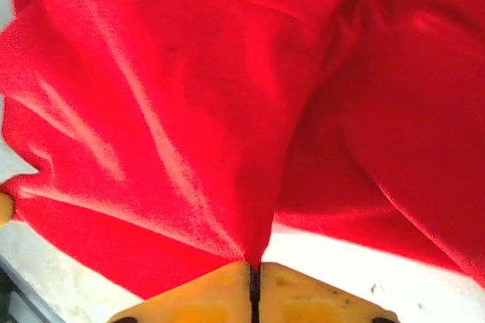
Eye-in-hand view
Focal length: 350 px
To face the shirt @ (237, 92) head-on, the hand should translate 0.3 inches to the left and 1.2 inches up.
For the fingertips to be even with the shirt @ (237, 92), the arm must advance 2.8 inches.
